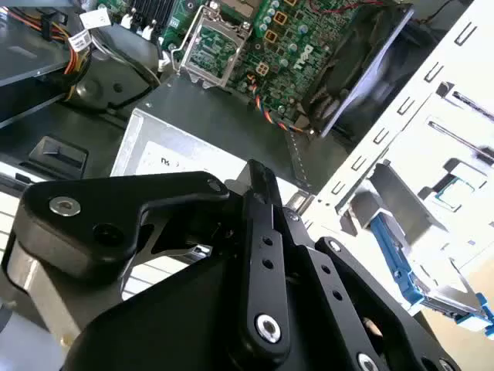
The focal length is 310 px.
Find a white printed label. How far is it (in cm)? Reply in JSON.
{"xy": [96, 18], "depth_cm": 27.6}
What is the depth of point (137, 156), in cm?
21.9
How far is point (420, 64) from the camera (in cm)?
17.6
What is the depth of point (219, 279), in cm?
7.9
